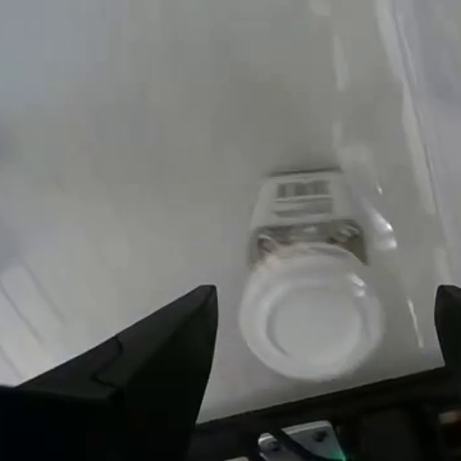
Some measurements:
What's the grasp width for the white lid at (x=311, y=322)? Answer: Approximately 4.2 centimeters
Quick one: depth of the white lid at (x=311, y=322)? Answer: Approximately 12.9 centimeters
